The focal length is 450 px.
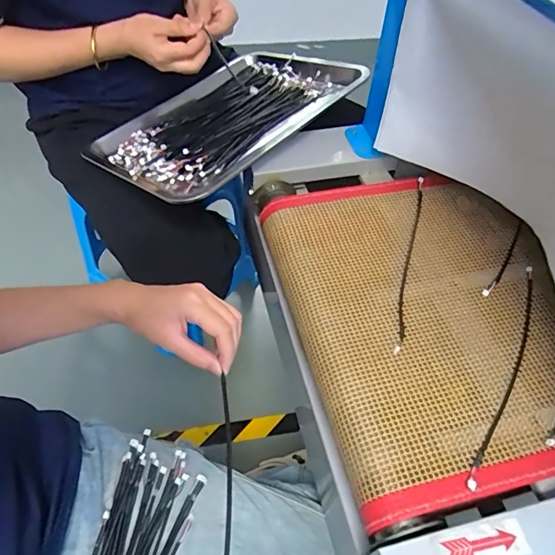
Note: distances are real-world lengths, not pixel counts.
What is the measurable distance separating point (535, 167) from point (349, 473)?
0.323 meters

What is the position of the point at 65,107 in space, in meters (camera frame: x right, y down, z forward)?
(-0.348, -0.278, 0.738)

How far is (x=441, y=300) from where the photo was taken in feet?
1.697

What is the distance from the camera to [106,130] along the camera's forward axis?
0.714 m

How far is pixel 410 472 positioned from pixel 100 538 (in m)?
0.281

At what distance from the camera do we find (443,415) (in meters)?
0.430

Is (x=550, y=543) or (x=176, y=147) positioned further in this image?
(x=176, y=147)

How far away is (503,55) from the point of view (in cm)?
40.3

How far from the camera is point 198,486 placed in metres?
0.472

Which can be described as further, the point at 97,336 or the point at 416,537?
the point at 97,336

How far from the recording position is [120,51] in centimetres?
66.9

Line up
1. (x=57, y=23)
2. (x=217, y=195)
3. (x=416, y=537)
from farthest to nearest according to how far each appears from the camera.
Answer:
(x=217, y=195), (x=57, y=23), (x=416, y=537)

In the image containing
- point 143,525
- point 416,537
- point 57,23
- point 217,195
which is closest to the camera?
point 416,537

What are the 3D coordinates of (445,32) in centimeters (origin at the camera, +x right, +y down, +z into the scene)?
(18.1, -26.5, 49.1)

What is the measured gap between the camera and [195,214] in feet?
2.187

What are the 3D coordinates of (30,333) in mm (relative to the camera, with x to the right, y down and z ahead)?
(-223, 50, 409)

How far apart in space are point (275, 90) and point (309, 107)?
3.05 inches

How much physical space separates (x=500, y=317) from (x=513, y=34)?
0.910ft

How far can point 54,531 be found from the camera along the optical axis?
38.3 centimetres

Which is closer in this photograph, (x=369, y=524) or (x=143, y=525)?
(x=369, y=524)

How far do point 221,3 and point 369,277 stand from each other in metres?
0.505

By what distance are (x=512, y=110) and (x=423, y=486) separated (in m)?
0.332

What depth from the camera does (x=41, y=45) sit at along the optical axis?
66.3cm
